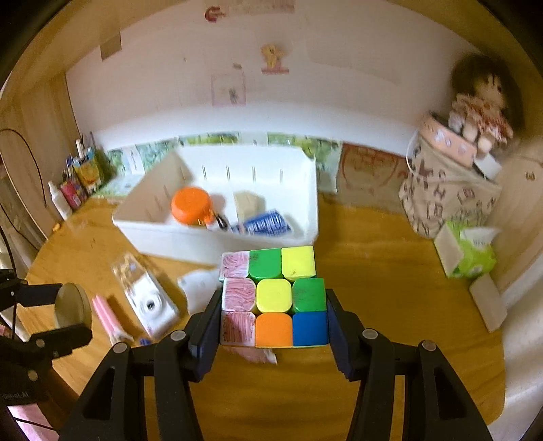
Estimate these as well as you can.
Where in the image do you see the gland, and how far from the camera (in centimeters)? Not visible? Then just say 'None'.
None
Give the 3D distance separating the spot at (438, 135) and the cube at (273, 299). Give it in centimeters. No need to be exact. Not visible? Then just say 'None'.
37 centimetres
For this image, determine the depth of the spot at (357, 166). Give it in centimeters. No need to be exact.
42 centimetres
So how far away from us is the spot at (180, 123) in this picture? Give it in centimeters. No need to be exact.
39 centimetres
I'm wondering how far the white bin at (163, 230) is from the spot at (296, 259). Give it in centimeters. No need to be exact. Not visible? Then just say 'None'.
21 centimetres
